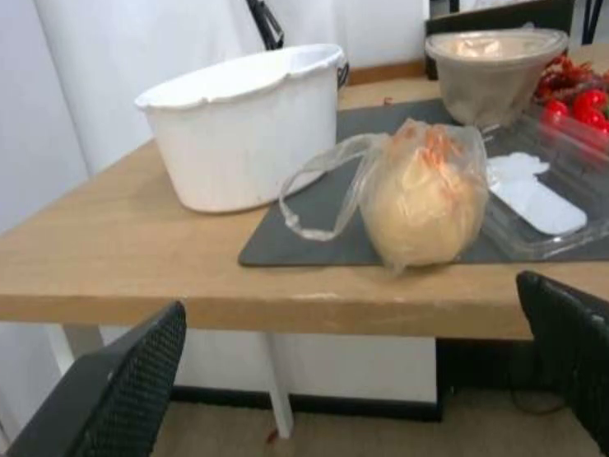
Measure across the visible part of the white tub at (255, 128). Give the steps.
Real size ~ 18.3 cm
Edges: (164, 159), (336, 102)
Size in the image = sqrt((336 - 164)**2 + (159 - 102)**2) = 181 px
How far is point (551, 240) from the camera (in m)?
0.251
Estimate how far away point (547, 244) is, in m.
0.249
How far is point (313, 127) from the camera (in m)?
0.401
